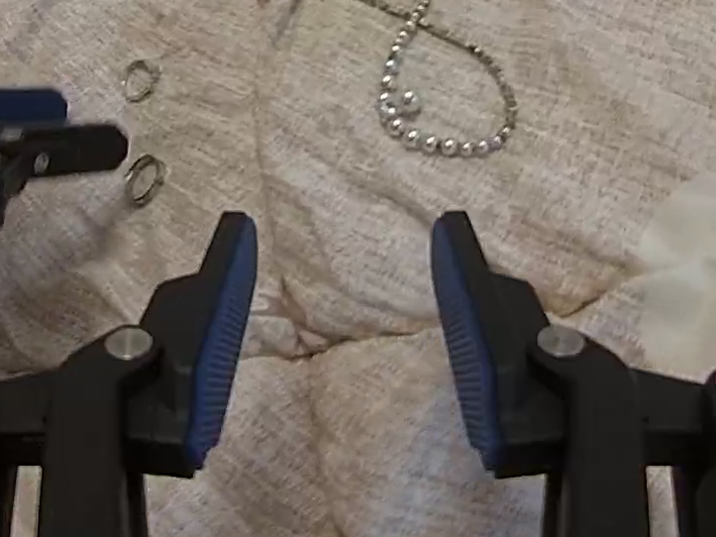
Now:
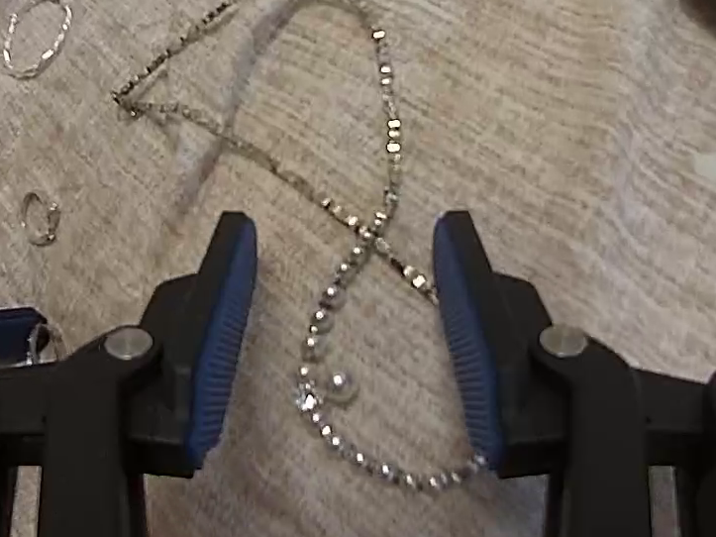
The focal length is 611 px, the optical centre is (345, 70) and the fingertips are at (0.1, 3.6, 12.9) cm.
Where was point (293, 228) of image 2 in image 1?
[364, 21]
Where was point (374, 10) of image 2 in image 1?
out of view
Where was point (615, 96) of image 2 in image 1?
out of view
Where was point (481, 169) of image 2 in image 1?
out of view
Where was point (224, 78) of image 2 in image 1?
out of view
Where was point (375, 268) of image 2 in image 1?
[422, 36]
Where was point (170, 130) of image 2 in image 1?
out of view
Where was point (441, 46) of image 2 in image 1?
out of view
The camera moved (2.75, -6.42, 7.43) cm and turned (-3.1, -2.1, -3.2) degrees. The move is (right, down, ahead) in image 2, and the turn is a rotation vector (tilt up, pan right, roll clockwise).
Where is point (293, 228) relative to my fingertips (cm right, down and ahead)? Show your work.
In image 1: (364, 21)
Lens distortion: small
Without the rotation = (364, 21) rotated by (3.1, 2.1, 3.2) degrees = (390, -11)
Parallax in y = -11 - 228 = -239 px
Pixels from centre = -11 - 70 = -81 px
Depth = (focal length * move down - pixels from centre * move ahead) / parallax = (611 * (-6.42) - (-81) * 7.43) / (-239) = (-3922.62 - (-601.83)) / (-239) = -3320.79 / (-239) = 13.9 cm
Right of the camera = (x - centre x) * depth / focal length = (293 - 345) * 13.9 / 611 = -1.2 cm
Down from the camera = (y - centre y) * depth / focal length = (228 - 70) * 13.9 / 611 = 3.6 cm
From the fingertips = (right, down, depth) - fingertips = (-1.2, 3.6, 13.9) - (0.1, 3.6, 12.9) = (-1.3, 0.0, 1.0) cm
Is that point where the fingertips would close? maybe
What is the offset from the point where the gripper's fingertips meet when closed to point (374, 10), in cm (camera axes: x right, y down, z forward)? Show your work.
In image 1: out of view, so can't triangulate
Estimated depth: about 16.4 cm
Right of the camera = (x - centre x) * depth / focal length = (374 - 345) * 16.4 / 611 = 0.8 cm
Down from the camera = (y - centre y) * depth / focal length = (10 - 70) * 16.4 / 611 = -1.6 cm
From the fingertips = (right, down, depth) - fingertips = (0.8, -1.6, 16.4) - (0.1, 3.6, 12.9) = (0.7, -5.2, 3.5) cm
Is that point where the fingertips would close? no
